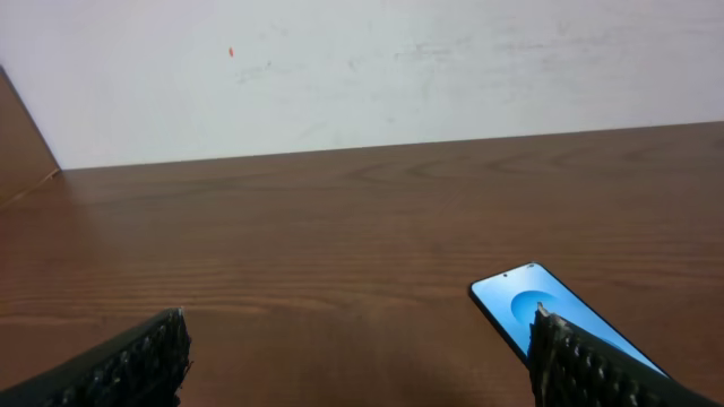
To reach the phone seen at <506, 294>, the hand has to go right.
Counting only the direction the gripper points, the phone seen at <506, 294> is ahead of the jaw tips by 16.7 centimeters.
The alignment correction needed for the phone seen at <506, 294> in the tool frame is 11.6 centimeters right and 12.7 centimeters down.
